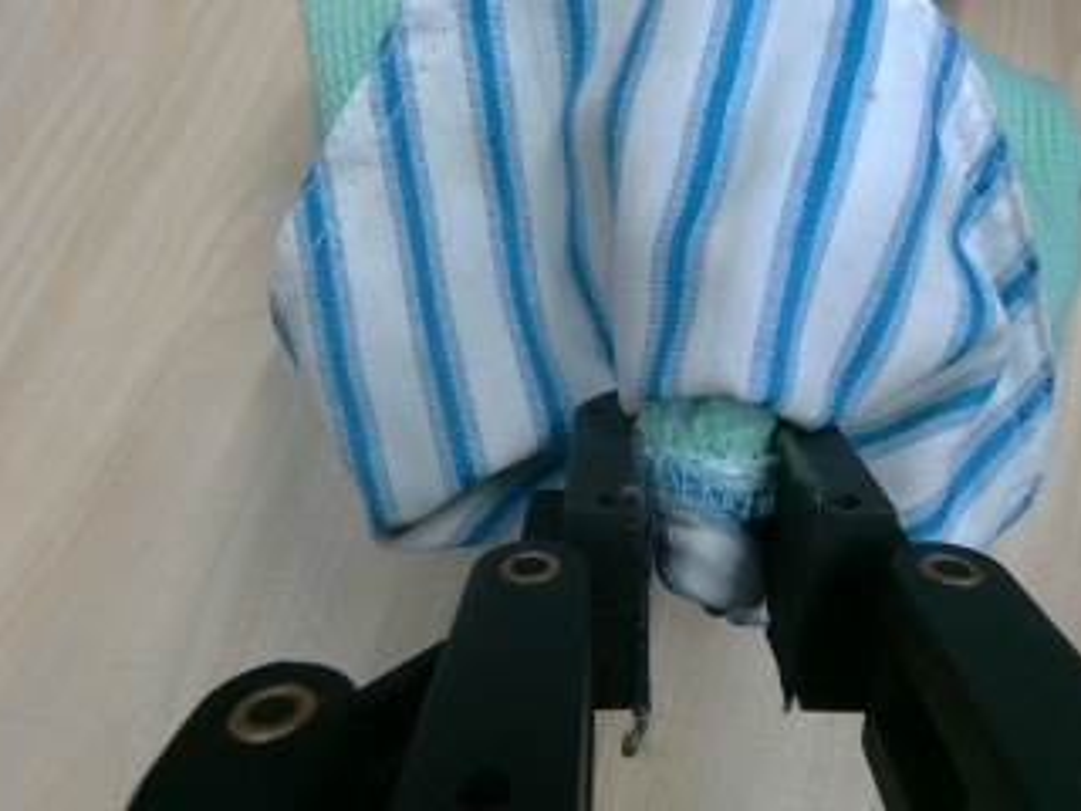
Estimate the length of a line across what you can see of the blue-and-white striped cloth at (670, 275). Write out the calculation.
Physical size ≈ 10.1 cm
Opposite edges: (275, 275), (1042, 275)
Size in the image = 1042 − 275 = 767 px
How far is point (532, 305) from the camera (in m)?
0.100
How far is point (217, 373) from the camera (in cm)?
15.8
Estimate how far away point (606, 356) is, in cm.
10.3
